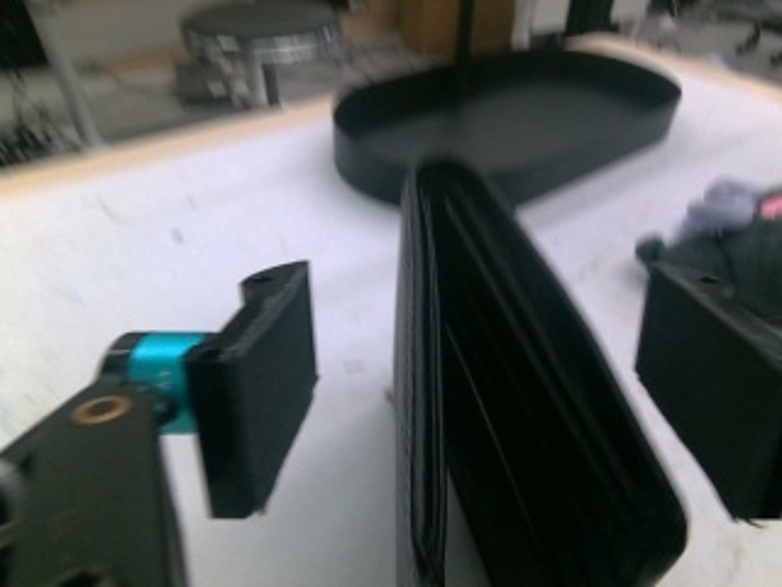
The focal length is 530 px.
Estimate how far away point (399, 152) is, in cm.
36.8
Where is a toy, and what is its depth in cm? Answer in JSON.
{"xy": [780, 238], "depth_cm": 22.8}
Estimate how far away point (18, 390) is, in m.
0.196
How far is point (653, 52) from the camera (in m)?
0.647
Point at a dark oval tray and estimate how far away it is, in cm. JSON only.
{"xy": [536, 116], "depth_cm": 44.3}
